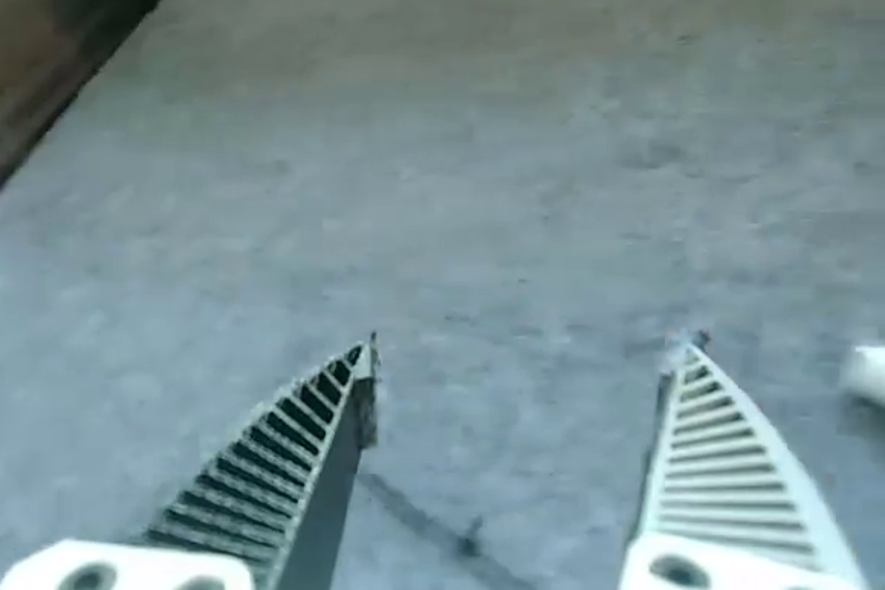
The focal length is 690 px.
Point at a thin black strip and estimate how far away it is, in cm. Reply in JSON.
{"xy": [427, 520], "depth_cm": 22.9}
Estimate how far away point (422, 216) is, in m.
0.32
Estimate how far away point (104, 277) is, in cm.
37.0
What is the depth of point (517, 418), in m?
0.24
